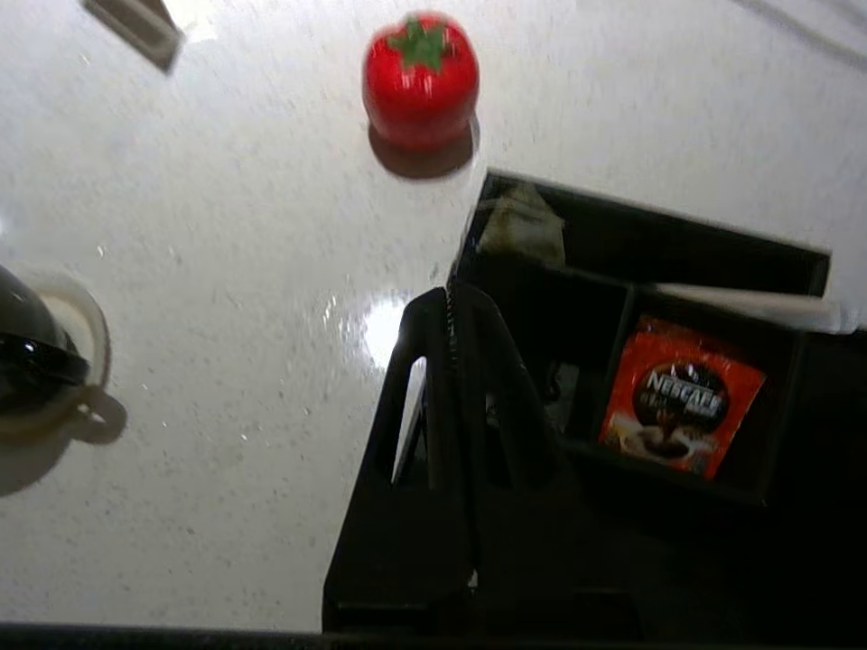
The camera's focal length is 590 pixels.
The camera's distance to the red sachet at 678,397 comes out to 29.4 centimetres.
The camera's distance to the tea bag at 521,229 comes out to 27.5 centimetres.
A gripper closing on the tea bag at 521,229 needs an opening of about 3.6 centimetres.
